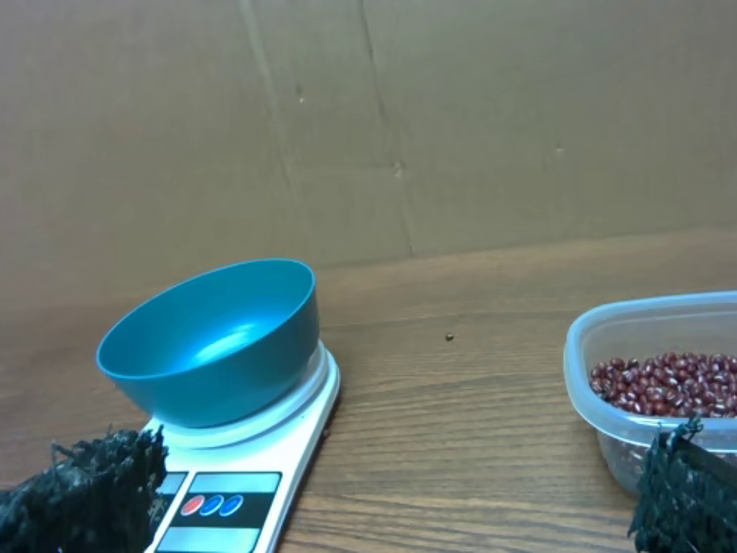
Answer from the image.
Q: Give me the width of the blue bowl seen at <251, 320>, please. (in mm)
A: about 137 mm
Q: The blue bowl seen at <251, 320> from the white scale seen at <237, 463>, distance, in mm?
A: about 147 mm
